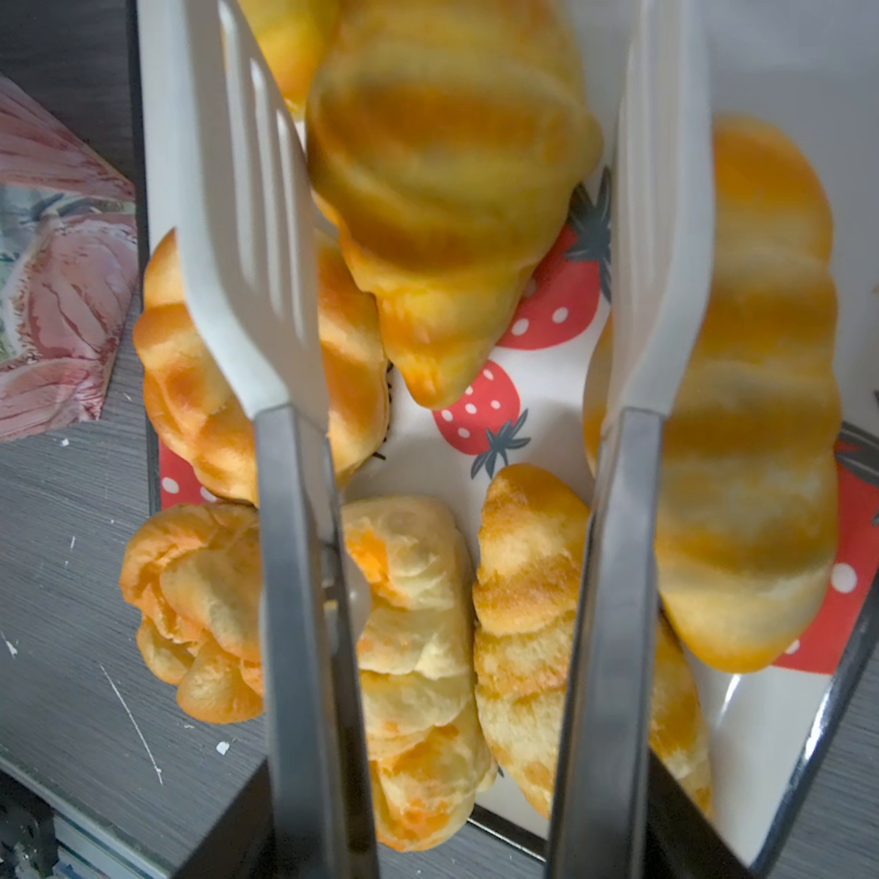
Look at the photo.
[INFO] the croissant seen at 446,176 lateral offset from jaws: left: 0.2cm
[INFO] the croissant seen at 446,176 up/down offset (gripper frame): up: 8.8cm
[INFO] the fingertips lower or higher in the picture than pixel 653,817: higher
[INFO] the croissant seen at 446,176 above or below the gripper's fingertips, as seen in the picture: above
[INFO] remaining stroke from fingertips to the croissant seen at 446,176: 6.4cm
